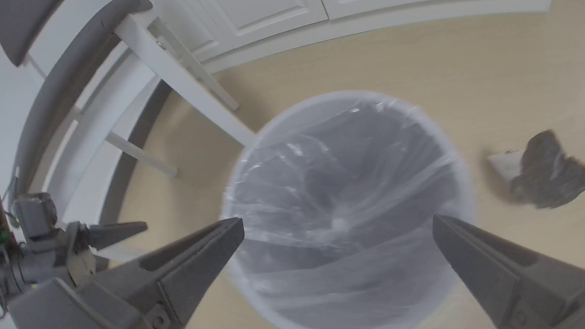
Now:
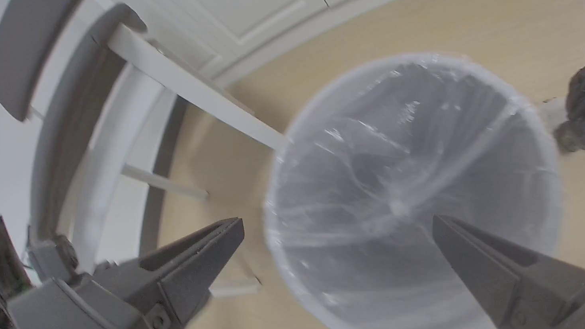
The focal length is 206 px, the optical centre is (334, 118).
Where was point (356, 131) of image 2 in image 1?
[315, 149]
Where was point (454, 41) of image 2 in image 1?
[436, 78]
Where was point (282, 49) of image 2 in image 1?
[277, 49]
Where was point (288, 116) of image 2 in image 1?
[266, 116]
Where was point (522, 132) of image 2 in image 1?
[449, 182]
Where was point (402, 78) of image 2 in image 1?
[360, 114]
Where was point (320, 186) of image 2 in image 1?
[274, 190]
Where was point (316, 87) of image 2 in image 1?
[300, 94]
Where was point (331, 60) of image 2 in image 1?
[320, 71]
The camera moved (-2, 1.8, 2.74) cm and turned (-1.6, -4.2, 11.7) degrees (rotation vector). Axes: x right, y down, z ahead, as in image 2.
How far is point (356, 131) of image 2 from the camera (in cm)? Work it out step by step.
In image 1: (315, 149)
Lens distortion: small
Corrected for the turn = (315, 149) rotated by (1.6, 4.2, -11.7) degrees = (336, 145)
Parallax in x = 336 - 356 = -20 px
Pixels from centre = 336 - 334 = 2 px
Depth = (focal length · move right - pixels from centre · move ahead) / parallax = (206 · (-2) - 2 · 2.74) / (-20) = (-412 - 5.48) / (-20) = -417.48 / (-20) = 20.9 cm
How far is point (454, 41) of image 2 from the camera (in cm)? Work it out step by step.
In image 1: (436, 78)
Lens distortion: too large to triangulate
Depth by eye ≈ 43.5 cm
